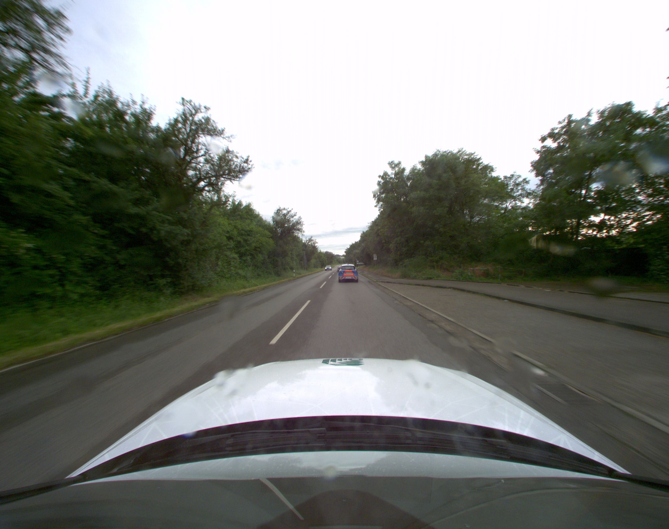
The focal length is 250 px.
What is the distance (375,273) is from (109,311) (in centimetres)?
3107

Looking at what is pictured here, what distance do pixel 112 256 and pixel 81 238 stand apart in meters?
1.81

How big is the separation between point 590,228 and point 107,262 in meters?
28.7

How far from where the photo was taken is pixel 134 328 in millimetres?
6883

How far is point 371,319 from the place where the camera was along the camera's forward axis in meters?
6.91

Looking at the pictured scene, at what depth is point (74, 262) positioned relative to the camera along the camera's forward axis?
30.3 ft

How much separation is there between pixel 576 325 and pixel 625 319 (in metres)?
0.89

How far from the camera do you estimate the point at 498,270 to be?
18.6 meters

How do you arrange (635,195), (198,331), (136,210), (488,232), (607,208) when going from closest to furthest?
(198,331)
(136,210)
(635,195)
(607,208)
(488,232)

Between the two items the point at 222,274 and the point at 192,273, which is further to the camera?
the point at 222,274

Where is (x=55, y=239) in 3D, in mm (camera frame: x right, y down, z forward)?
(-10059, -820, 8886)

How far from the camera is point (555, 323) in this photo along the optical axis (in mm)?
5818

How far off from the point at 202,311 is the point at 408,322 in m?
7.58

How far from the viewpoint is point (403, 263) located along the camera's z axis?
26566 mm

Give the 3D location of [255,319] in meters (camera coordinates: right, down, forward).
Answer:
(-2.46, 1.65, 7.37)

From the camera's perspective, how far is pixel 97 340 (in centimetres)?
582

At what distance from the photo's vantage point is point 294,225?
1299 inches

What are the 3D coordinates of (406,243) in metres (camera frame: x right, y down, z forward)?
(6.75, -1.95, 25.20)

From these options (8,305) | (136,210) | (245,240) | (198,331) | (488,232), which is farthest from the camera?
(245,240)

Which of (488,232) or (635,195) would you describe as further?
(488,232)

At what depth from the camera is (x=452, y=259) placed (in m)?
21.8

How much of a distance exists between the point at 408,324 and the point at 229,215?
29240 mm

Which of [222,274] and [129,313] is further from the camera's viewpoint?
[222,274]
